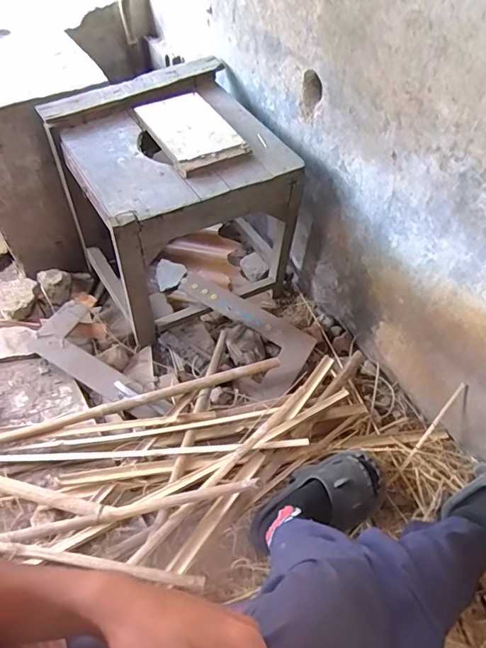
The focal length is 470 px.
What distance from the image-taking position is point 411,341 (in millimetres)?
1015

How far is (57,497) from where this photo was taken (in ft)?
2.945

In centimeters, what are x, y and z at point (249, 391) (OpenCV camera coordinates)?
(1.4, 15.6, 108.1)

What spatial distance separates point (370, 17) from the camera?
0.750 meters

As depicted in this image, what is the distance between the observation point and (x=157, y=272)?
1.343 m

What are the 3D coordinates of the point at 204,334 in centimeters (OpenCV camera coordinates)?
(-9.6, 2.7, 116.9)

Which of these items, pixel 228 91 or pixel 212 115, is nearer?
pixel 212 115

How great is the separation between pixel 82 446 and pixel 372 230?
749mm

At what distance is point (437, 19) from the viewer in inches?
26.00

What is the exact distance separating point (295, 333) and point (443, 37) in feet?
2.250

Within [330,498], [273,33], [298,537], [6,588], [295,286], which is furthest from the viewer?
[295,286]

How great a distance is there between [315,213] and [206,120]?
1.069 feet

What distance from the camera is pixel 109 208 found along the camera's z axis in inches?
34.58

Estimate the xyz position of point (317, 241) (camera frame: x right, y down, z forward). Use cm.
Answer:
(18.4, -20.5, 116.1)

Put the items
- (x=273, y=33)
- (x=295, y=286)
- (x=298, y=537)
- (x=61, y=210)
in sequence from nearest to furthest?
(x=298, y=537) → (x=273, y=33) → (x=61, y=210) → (x=295, y=286)

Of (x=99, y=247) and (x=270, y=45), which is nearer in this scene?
(x=270, y=45)

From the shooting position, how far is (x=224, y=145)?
0.979m

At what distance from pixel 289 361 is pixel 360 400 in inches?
7.37

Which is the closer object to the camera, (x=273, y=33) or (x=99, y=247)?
(x=273, y=33)

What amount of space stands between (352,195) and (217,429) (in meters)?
0.569

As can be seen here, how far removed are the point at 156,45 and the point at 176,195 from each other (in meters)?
0.760

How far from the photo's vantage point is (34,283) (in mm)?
1202

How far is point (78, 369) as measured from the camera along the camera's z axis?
1.086m
